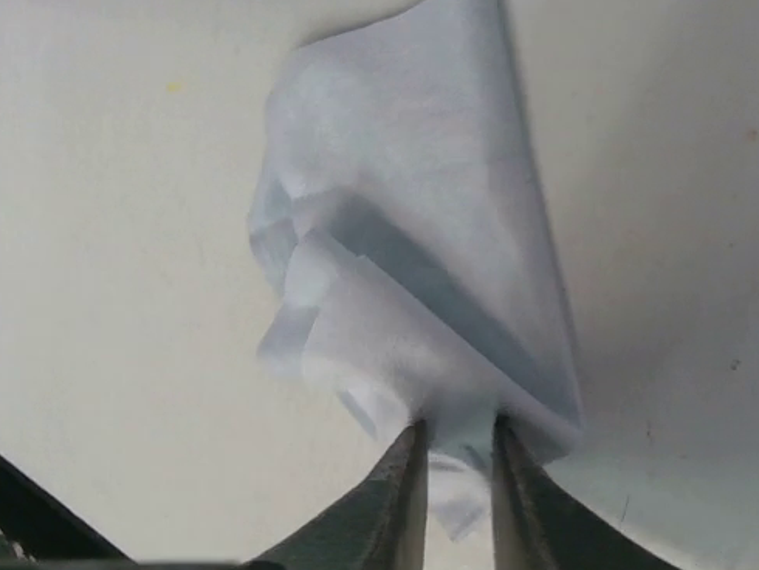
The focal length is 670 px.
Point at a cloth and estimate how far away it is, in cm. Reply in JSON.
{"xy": [398, 212], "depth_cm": 14.4}
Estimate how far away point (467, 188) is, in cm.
13.5
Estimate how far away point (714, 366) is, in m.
0.126
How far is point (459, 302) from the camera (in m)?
0.143
